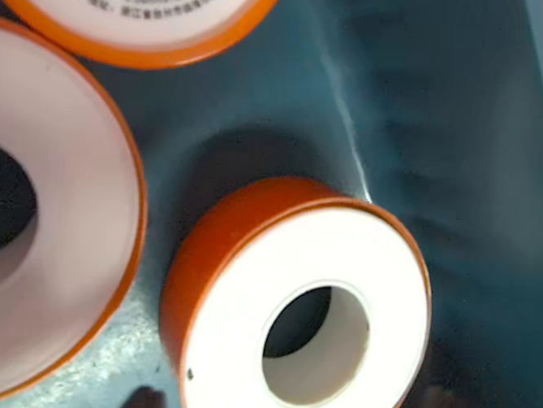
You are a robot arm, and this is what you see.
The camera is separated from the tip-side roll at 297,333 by 6 inches.
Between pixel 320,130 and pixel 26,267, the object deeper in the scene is pixel 320,130.
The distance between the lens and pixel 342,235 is 5 inches.
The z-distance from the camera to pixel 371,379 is 6 inches.
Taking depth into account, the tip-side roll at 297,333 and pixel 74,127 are 3 inches apart.
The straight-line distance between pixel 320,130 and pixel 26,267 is 3 inches.
